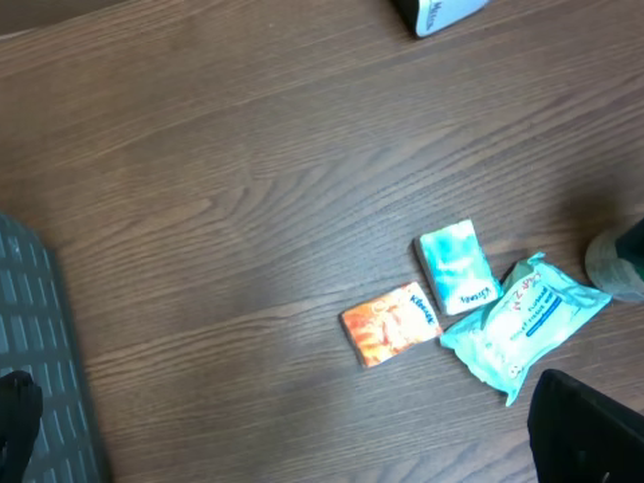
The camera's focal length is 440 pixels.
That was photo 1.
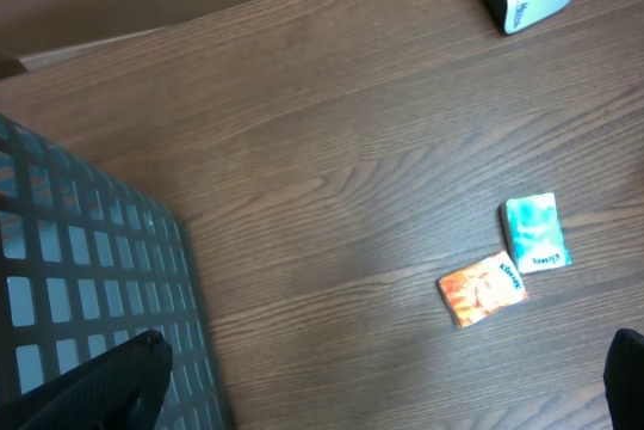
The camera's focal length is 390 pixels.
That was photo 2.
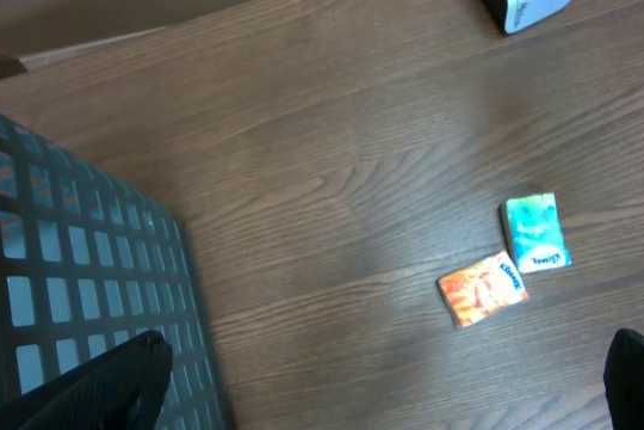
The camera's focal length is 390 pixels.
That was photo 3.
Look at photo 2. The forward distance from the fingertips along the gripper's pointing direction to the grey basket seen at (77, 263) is 13.2 centimetres.
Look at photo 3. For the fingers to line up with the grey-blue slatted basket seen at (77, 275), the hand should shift 18.5 centimetres to the left.
